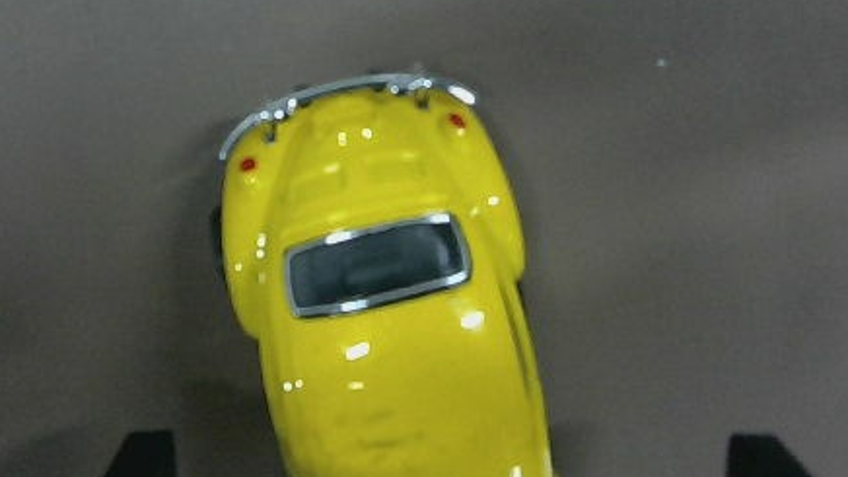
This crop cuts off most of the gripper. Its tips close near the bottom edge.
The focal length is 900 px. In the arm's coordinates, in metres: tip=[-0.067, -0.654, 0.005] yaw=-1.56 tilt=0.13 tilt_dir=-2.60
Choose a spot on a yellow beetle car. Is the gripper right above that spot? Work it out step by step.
Yellow beetle car: pixel (374, 236)
Going straight down, the gripper lands at: (442, 455)
Offset right in the picture ≈ -0.013 m
Offset up in the picture ≈ 0.048 m
Picture right, in the arm's axes = (cos(yaw), sin(yaw)) = (cos(-1.56), sin(-1.56)) = (0.011, -1.000)
Picture up, in the arm's axes = (-sin(yaw), cos(yaw)) = (1.000, 0.011)
Move = offset right × picture right + offset up × picture up = -0.013 × (0.011, -1.000) + 0.048 × (1.000, 0.011) = (0.048, 0.014) m
Goal = tip + move = (-0.067, -0.654) + (0.048, 0.014) = (-0.019, -0.640) m
Distance to move = √(0.048² + 0.014²) = 0.050 m
Lined up (within 0.02 m)? 0.050 ≥ 0.02, so no
